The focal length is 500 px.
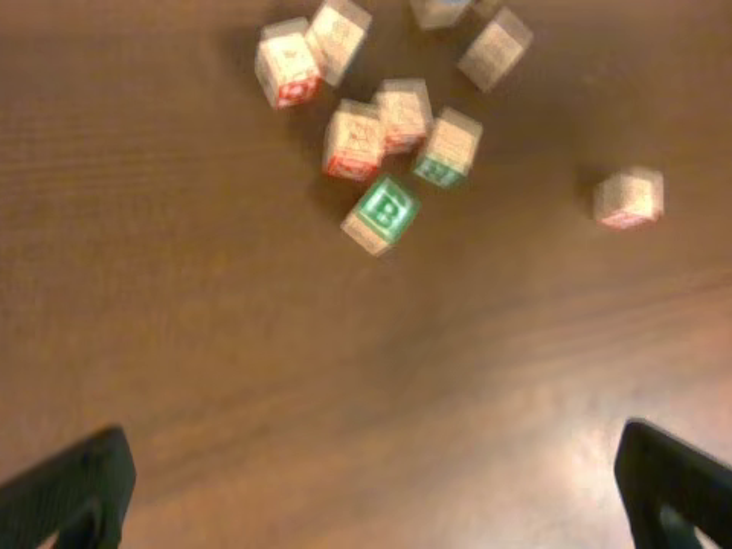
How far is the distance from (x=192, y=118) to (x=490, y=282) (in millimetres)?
225

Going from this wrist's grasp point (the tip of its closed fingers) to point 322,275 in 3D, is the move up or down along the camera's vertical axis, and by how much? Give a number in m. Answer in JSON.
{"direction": "up", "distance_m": 0.033}

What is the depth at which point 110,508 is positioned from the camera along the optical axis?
0.288 feet

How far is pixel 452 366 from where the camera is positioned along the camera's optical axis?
0.331 m

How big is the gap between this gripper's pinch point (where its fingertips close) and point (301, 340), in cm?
21.4

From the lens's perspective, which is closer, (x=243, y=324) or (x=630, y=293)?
(x=243, y=324)

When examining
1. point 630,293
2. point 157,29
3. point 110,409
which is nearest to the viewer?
point 110,409

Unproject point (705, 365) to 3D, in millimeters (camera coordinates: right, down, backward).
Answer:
(279, 75, -397)

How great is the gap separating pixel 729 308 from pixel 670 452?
1.404 ft

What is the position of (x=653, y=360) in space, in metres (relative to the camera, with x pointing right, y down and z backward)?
(0.226, 0.068, -0.382)

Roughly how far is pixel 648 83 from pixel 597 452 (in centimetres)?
32.3

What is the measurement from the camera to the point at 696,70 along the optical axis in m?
0.456

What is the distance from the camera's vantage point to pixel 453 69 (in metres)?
0.374

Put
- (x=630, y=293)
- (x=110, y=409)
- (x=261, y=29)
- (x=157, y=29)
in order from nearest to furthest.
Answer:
(x=110, y=409) → (x=157, y=29) → (x=261, y=29) → (x=630, y=293)

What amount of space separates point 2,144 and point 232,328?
0.162 meters

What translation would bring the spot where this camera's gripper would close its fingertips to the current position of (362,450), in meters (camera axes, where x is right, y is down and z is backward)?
(-0.004, 0.074, -0.209)

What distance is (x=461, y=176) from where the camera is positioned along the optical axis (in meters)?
0.329

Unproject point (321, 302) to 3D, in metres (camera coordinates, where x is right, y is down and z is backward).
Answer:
(-0.028, 0.018, -0.313)

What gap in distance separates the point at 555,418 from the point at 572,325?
0.228ft

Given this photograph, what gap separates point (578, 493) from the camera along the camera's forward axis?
1.128 feet

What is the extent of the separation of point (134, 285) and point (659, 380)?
38.2 cm

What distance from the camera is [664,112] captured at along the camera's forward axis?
1.423ft

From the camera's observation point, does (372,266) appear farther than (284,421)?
Yes

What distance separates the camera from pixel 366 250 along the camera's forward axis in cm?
32.8

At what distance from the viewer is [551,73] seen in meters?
0.402

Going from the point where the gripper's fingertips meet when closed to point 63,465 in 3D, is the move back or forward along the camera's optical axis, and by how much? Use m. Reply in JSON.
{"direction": "back", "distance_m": 0.020}
